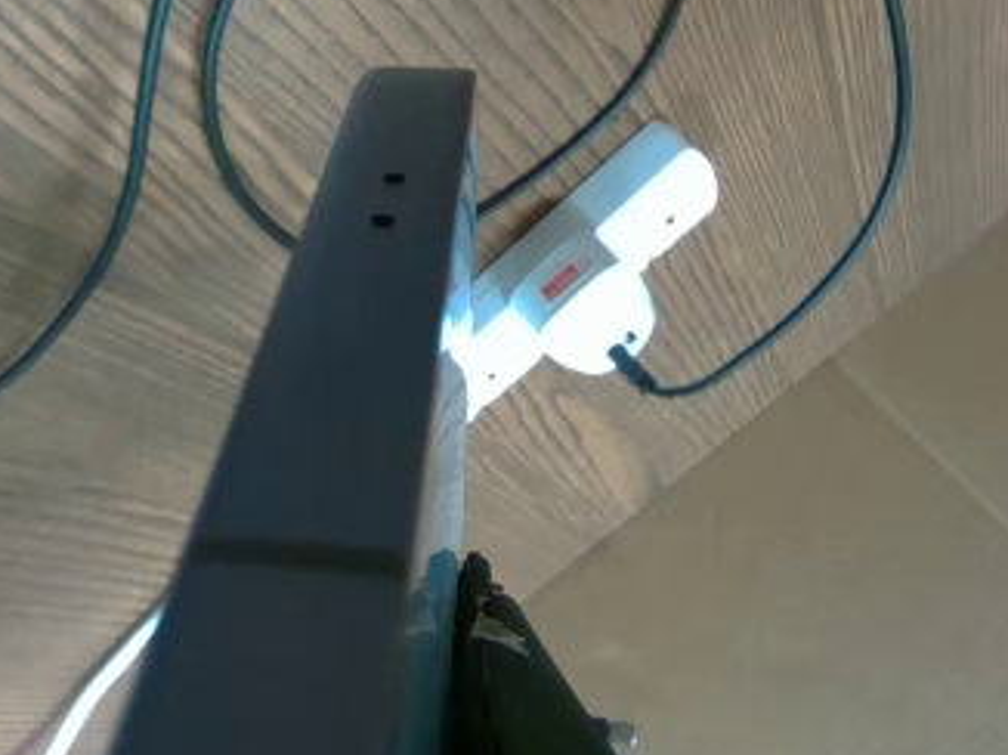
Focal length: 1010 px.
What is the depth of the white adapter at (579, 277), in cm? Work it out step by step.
True size ≈ 6.9 cm
Edge pixels: (536, 229), (641, 346)
Size in the image = sqrt((641 - 536)^2 + (346 - 229)^2) = 157 px
Distance from the camera = focal length * true size / size in the image = 1010 * 6.9 / 157 = 44.4 cm
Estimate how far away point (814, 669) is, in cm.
68.7
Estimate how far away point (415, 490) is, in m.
0.070
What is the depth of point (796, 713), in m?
0.682
